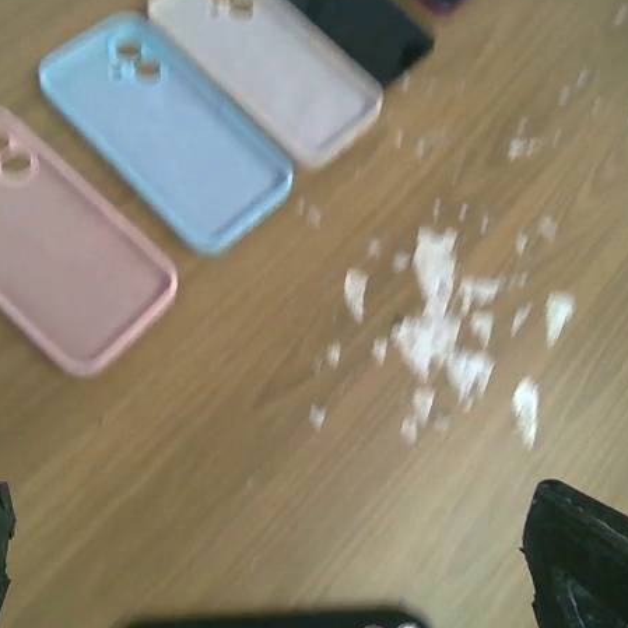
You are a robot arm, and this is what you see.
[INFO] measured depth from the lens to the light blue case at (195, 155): 320 mm
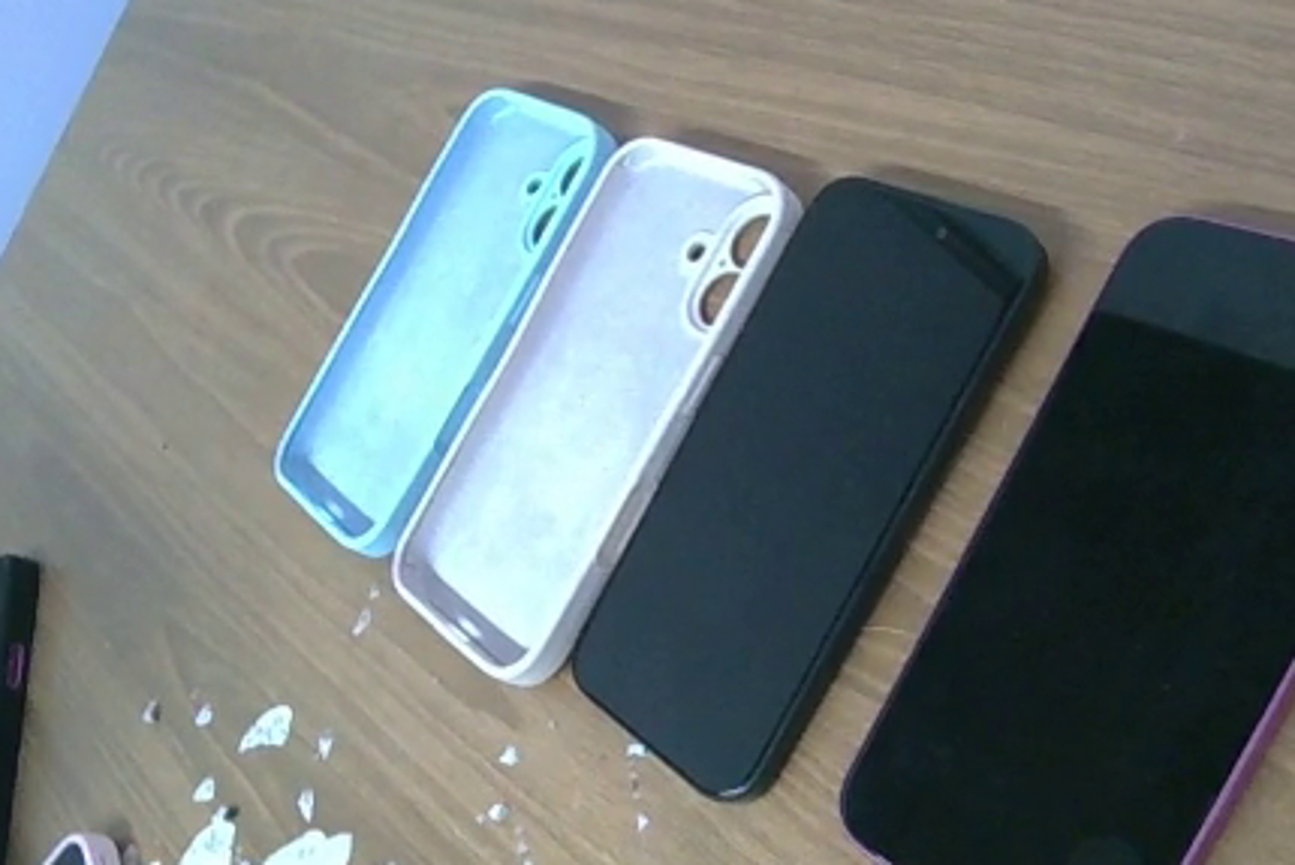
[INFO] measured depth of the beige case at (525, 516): 333 mm
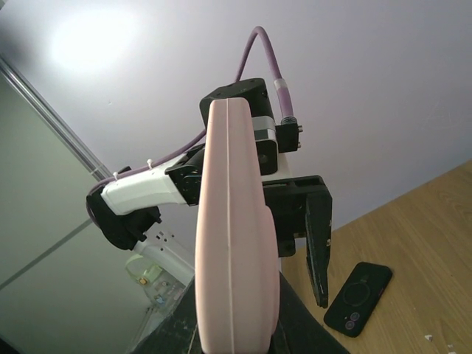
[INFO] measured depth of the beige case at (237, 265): 50 mm
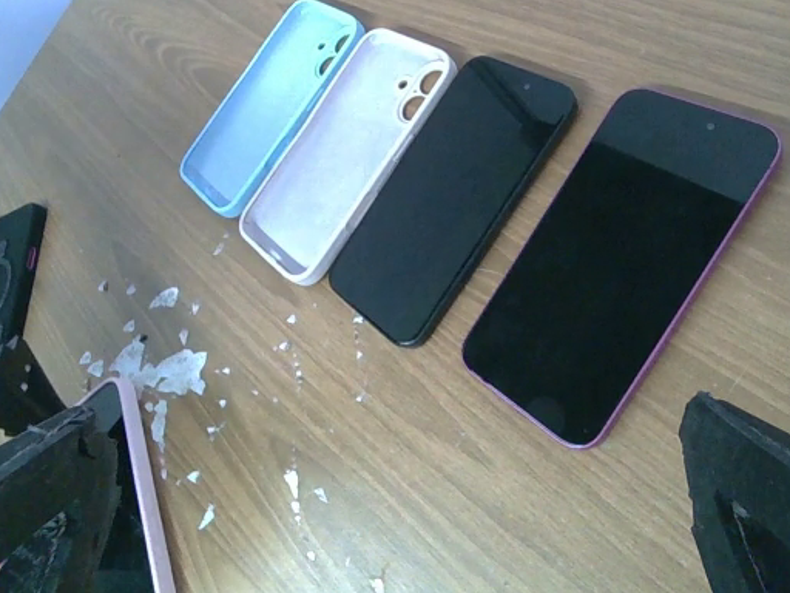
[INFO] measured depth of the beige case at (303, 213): 352 mm
